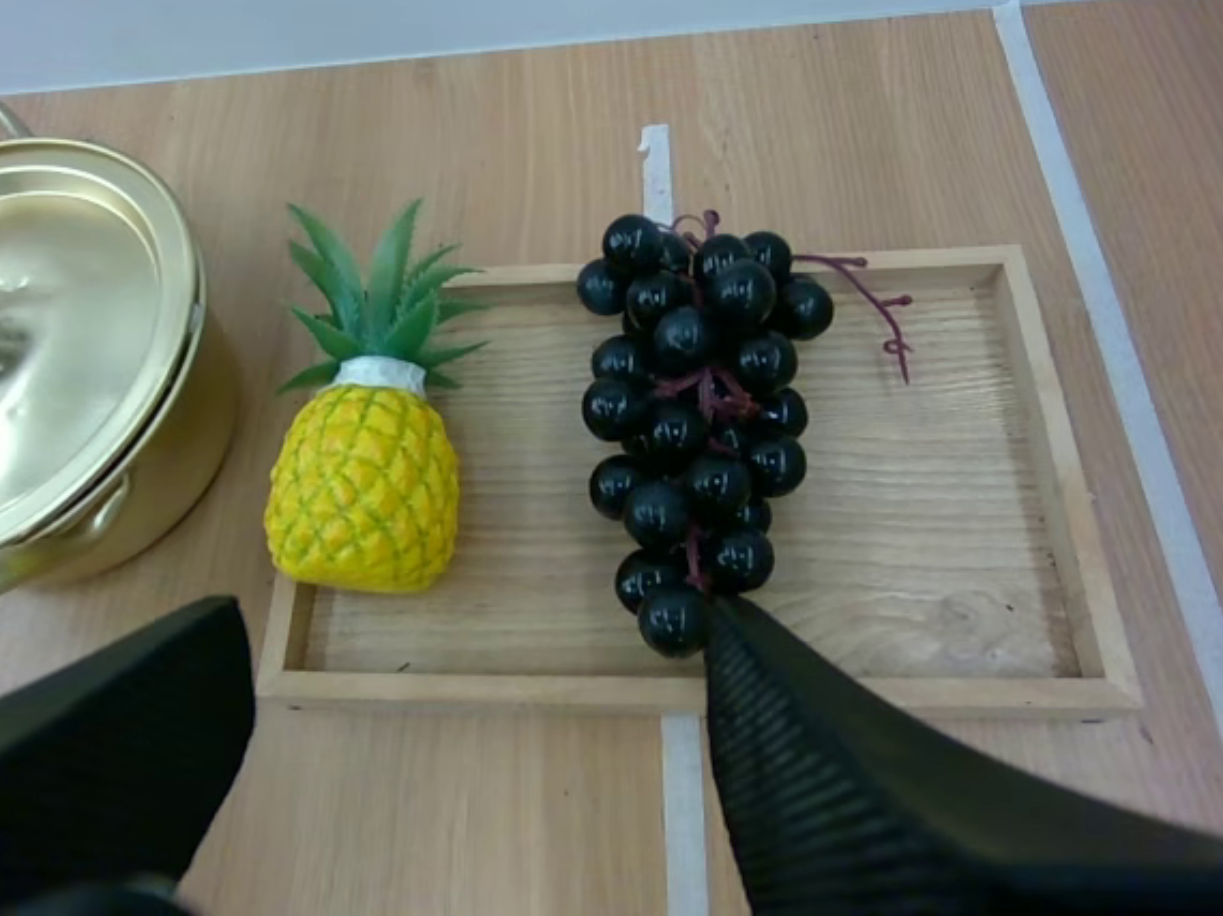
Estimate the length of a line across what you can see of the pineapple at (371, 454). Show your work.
Physical size ≈ 12.5 cm
Opposite edges: (359, 588), (393, 222)
Apparent size = √((393 − 359)² + (588 − 222)²) = 368 px
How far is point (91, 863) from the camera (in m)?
0.080
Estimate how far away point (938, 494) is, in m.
0.278
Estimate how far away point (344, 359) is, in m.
0.271
